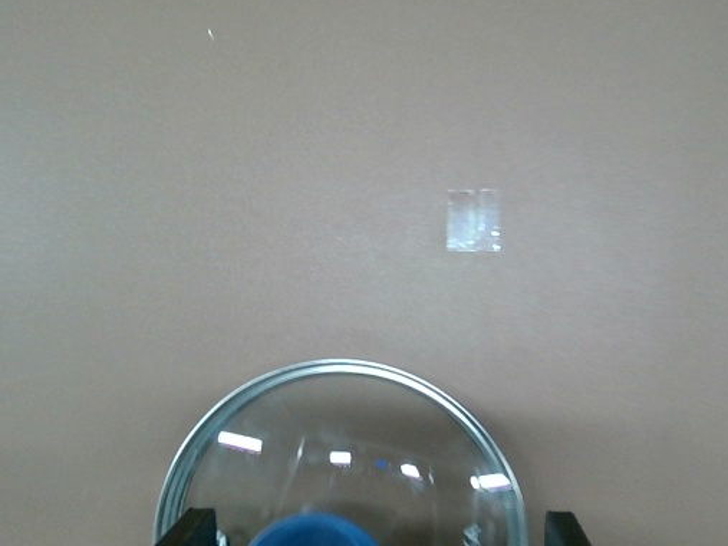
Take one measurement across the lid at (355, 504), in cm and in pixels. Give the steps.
True span ≈ 17.0 cm
Endpoints: (160, 504), (523, 504)
Span in pixels = 523 − 160 = 363 px
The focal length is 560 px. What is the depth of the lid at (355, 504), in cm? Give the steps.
Distance from the camera = focal length × true span ÷ span in pixels = 560 × 17.0 ÷ 363 = 26.2 cm
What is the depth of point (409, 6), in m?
0.27
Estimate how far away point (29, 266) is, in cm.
27.1
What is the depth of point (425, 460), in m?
0.26
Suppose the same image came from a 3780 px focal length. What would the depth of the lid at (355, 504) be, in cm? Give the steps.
Distance from the camera = focal length × true span ÷ span in pixels = 3780 × 17.0 ÷ 363 = 177.0 cm
